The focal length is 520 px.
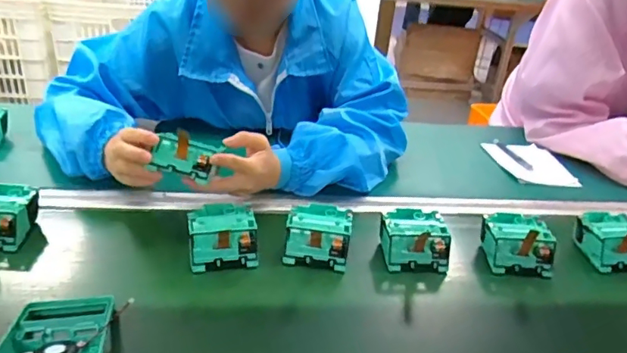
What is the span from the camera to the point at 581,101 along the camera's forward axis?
2.923ft

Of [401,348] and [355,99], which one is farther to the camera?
[355,99]

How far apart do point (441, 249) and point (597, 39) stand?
0.533 metres

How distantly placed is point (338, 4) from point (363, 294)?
0.463 metres

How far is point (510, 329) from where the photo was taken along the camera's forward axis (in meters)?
0.566

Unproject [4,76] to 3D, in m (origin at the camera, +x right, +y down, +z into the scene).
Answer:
(-0.910, -0.293, 1.522)

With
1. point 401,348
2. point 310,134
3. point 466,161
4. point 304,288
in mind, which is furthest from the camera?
point 466,161

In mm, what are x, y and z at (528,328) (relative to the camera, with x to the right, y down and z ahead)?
(233, 164, 559)

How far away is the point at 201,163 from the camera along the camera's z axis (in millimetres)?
585

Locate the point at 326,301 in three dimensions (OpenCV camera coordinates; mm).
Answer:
(14, 136, 559)

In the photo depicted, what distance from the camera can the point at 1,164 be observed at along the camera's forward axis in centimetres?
73.6

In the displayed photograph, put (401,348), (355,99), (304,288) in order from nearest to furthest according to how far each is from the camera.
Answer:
(304,288), (401,348), (355,99)

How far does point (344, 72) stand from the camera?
0.803 metres

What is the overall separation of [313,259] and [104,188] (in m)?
0.327

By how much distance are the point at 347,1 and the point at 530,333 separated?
54.8 cm

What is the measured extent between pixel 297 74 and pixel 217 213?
11.22 inches

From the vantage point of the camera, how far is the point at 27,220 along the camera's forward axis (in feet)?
1.902

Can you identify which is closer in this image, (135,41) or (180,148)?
(180,148)

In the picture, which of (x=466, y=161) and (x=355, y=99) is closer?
(x=355, y=99)

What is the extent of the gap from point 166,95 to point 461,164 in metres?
0.521

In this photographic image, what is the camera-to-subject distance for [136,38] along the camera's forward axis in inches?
30.85

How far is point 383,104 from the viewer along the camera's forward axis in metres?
0.801

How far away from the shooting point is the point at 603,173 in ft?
2.785
